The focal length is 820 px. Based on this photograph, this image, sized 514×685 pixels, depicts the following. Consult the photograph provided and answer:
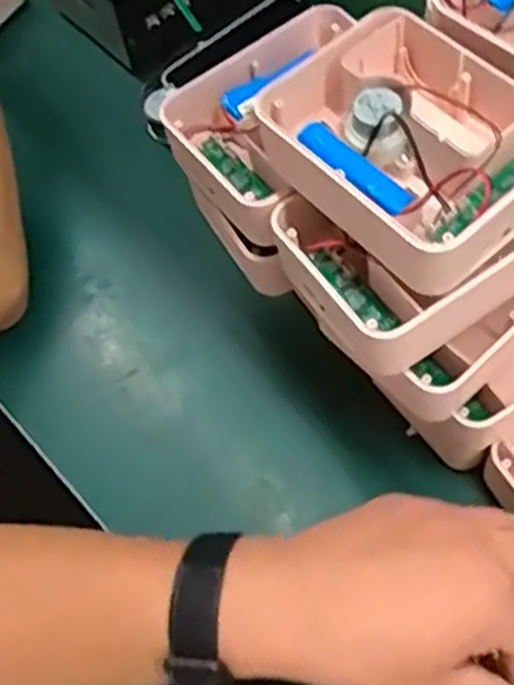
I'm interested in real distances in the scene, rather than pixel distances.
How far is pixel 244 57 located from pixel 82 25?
31.2cm

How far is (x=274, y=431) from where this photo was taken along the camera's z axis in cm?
70.2

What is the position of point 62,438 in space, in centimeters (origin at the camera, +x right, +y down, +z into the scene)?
(-13.1, 6.5, 56.9)

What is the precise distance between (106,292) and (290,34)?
9.55 inches

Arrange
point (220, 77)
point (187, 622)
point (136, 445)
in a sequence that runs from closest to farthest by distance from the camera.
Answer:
point (187, 622)
point (220, 77)
point (136, 445)

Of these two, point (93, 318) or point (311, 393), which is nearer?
point (93, 318)

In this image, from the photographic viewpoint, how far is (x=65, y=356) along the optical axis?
1.942 feet

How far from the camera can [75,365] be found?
0.584m

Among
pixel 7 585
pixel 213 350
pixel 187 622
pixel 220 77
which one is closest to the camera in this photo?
pixel 187 622

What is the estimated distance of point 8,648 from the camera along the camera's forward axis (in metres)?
0.397

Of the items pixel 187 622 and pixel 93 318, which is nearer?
pixel 187 622

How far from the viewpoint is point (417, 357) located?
39.0cm

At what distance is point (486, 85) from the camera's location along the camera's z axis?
0.386 m

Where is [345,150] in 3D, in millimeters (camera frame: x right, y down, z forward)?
(42, -91, 380)

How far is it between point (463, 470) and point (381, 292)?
0.512ft

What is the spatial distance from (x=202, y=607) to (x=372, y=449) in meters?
0.372

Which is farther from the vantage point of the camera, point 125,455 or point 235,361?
point 235,361

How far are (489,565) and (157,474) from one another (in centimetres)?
24.1

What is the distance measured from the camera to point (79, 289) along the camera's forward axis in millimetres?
597

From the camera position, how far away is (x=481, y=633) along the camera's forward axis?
0.359 m

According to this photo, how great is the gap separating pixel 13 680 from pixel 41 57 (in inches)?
21.32

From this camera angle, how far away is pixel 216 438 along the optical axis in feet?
1.738

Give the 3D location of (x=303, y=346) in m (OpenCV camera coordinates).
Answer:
(0.038, 0.003, 0.669)
